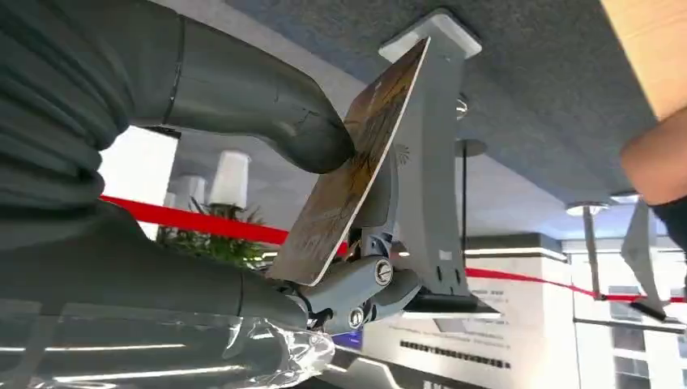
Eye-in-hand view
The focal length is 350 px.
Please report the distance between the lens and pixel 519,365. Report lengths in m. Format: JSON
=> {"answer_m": 4.881}
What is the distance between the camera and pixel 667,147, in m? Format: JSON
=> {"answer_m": 0.450}
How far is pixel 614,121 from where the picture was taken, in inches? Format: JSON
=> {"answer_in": 76.6}
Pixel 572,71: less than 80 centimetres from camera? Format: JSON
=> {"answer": false}
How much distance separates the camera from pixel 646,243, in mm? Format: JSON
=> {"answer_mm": 2821}
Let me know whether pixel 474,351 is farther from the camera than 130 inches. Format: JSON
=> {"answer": true}
